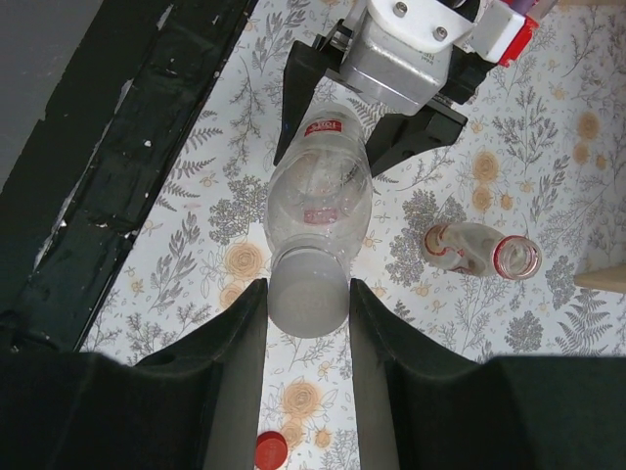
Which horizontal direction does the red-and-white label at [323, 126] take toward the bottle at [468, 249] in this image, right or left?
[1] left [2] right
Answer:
[2]
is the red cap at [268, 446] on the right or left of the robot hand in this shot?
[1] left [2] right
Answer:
[1]
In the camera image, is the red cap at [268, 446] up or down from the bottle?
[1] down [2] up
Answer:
[1]
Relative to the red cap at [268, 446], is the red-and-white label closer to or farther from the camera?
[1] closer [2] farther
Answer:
[1]
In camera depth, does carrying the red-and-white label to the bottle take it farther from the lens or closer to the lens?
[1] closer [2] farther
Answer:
[2]
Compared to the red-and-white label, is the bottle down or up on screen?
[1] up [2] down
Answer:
[2]
